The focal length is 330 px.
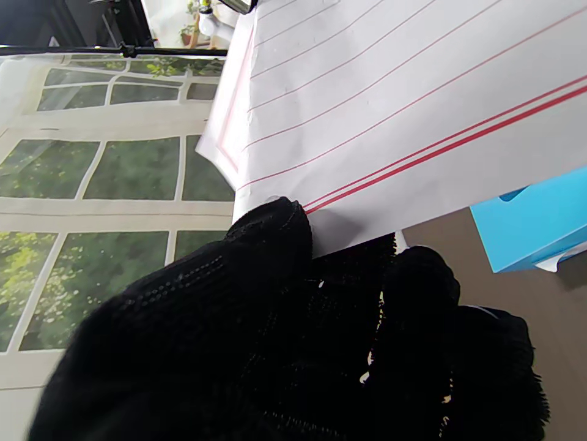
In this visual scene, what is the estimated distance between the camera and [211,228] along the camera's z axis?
578 millimetres

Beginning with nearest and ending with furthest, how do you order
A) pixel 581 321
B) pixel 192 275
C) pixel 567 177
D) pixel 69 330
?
1. pixel 192 275
2. pixel 567 177
3. pixel 581 321
4. pixel 69 330

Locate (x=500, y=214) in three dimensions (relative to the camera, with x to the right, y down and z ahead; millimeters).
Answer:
(178, -5, 284)

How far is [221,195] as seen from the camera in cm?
62.9

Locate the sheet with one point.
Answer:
(435, 110)

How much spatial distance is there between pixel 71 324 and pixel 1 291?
107 millimetres

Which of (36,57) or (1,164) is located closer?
(1,164)

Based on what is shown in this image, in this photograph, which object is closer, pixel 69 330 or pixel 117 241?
pixel 69 330

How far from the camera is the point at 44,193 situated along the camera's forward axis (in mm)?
561

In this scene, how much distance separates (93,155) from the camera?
0.637 metres

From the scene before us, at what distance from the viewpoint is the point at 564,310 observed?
0.289 metres

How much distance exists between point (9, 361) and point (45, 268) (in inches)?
5.10

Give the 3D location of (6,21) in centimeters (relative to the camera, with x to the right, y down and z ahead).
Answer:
(-177.5, -122.6, 211.0)

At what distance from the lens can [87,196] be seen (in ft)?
1.884

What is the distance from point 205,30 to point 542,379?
81.10 inches

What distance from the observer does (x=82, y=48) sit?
0.893 meters

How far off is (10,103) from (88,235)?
0.406 meters

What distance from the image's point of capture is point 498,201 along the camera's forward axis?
285mm
